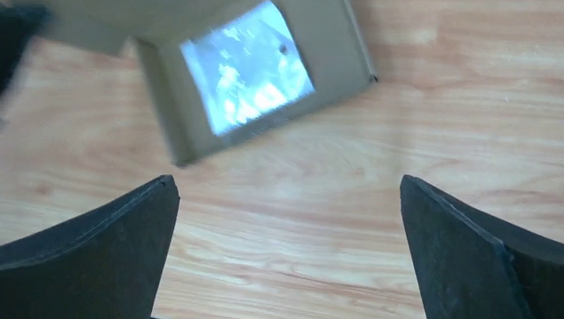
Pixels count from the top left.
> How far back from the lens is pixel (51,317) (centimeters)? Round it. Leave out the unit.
7
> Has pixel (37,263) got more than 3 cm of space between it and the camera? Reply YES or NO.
YES.
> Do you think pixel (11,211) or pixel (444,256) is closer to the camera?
pixel (444,256)
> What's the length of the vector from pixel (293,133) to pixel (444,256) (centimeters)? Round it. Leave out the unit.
25
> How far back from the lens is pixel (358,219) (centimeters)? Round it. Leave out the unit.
34
